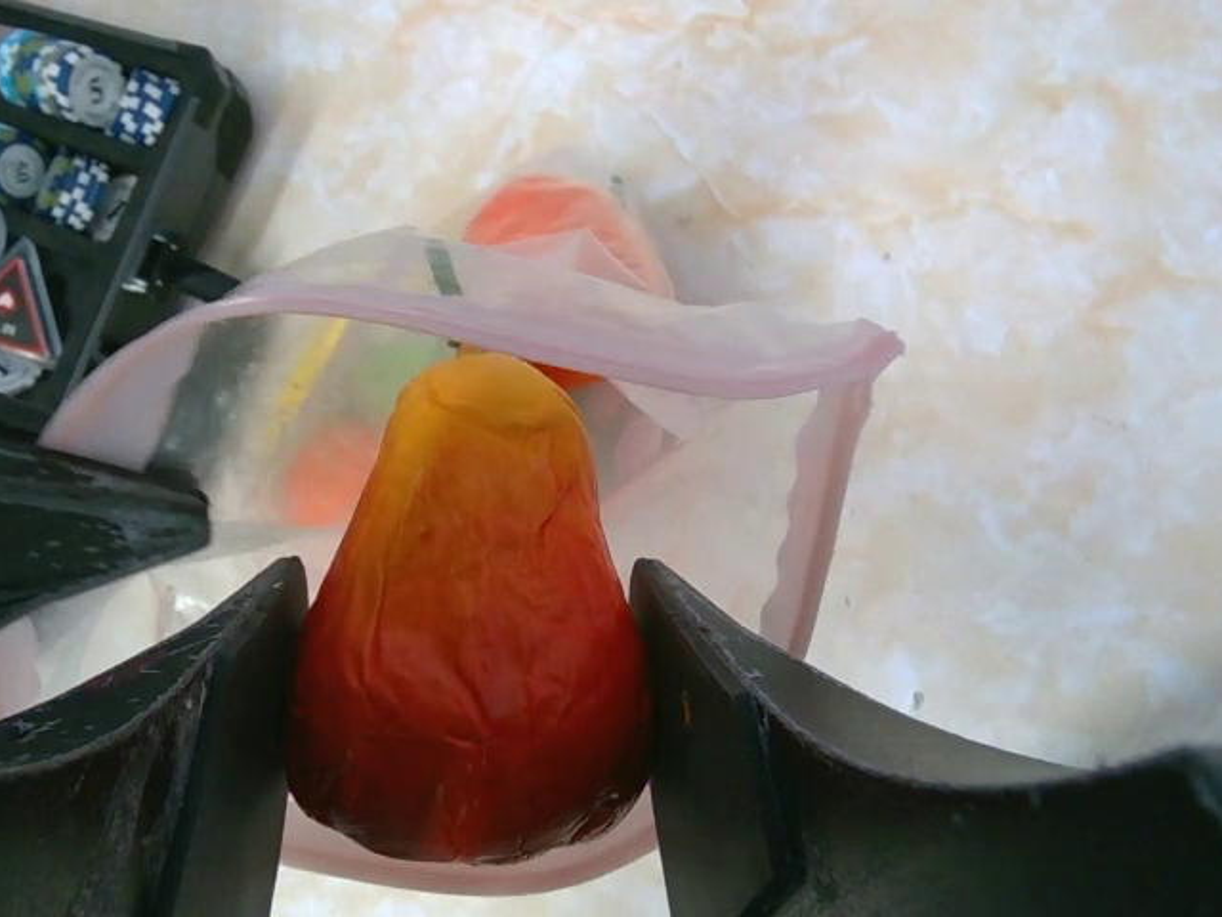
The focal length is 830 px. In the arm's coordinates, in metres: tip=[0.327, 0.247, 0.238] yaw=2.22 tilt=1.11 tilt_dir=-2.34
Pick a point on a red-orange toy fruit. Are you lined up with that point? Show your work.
Red-orange toy fruit: at (470, 652)
Spot straight below the gripper: (475, 577)
Gap right in the image ≈ 0.012 m
Gap up in the image ≈ -0.014 m
Image right, in the arm's axes = (cos(yaw), sin(yaw)) = (cos(2.22), sin(2.22)) = (-0.605, 0.797)
Image up, in the arm's axes = (-sin(yaw), cos(yaw)) = (-0.797, -0.605)
Move = gap right × image right + gap up × image up = 0.012 × (-0.605, 0.797) + (-0.014) × (-0.797, -0.605) = (0.004, 0.018) m
Goal = tip + move = (0.327, 0.247) + (0.004, 0.018) = (0.331, 0.265) m
Length of the move = √(0.004² + 0.018²) = 0.018 m
Lined up (within 0.02 m)? 0.018 < 0.02, so yes
